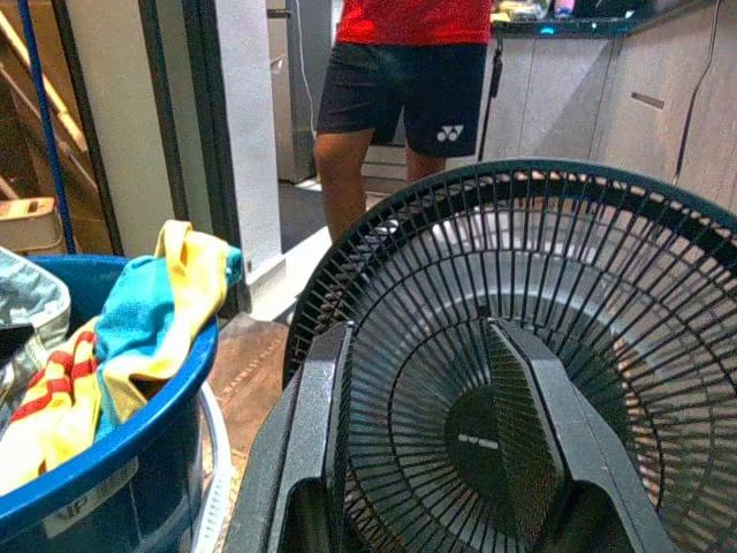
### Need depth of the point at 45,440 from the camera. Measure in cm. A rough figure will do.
around 30 cm

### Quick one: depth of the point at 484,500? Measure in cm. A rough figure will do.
around 30 cm

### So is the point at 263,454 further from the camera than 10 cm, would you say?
no

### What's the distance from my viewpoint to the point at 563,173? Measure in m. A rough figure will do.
around 0.27 m

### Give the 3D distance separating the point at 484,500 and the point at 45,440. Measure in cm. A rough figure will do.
around 28 cm

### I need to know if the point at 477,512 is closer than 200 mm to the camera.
no

